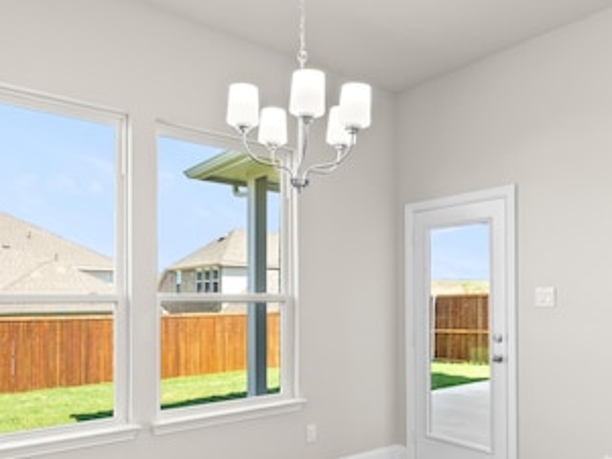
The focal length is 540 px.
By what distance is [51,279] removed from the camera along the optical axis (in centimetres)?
284

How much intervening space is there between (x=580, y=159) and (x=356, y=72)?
1.74 meters

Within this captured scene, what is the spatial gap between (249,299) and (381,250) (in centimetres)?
131

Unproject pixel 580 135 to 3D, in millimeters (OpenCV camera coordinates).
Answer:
(1663, -550, 3338)

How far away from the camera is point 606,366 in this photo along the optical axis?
120 inches

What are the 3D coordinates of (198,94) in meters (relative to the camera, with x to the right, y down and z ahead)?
(-0.66, -0.81, 3.44)

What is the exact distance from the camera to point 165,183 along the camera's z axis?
3320 mm

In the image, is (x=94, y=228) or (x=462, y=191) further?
(x=462, y=191)

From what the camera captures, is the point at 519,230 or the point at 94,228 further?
the point at 519,230

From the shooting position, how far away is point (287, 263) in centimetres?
379

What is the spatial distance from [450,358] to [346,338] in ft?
2.61

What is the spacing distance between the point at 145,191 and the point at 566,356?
2726 millimetres

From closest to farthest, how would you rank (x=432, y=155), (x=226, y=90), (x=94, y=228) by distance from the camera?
(x=94, y=228), (x=226, y=90), (x=432, y=155)

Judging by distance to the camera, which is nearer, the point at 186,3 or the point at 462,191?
the point at 186,3

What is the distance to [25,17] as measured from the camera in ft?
9.43

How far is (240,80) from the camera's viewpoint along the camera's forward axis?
363 cm

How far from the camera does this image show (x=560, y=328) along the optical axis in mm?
3289

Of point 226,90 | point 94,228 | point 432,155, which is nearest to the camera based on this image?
point 94,228

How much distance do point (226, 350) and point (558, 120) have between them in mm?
2566

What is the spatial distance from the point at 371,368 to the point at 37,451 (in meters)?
2.45

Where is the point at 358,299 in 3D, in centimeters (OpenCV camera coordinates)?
(41, 56, 414)

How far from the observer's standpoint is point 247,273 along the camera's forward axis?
3.64 m

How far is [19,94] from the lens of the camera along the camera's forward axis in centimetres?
286
